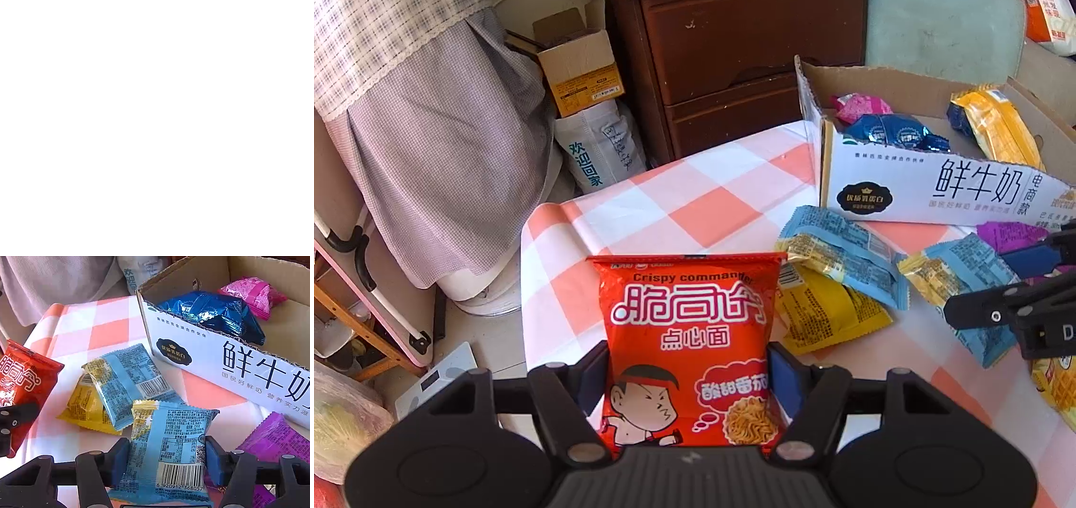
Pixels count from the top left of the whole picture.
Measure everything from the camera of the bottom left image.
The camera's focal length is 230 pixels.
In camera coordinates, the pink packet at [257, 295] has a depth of 23.8 cm.
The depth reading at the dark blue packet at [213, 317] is 17.4 cm.
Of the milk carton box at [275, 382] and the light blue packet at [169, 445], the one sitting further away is the milk carton box.
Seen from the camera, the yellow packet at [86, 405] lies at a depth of 21.5 cm.
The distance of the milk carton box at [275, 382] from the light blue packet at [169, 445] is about 9.5 cm.
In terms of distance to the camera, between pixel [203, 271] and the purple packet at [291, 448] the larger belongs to pixel [203, 271].
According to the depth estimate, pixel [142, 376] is 21.7 cm from the camera.
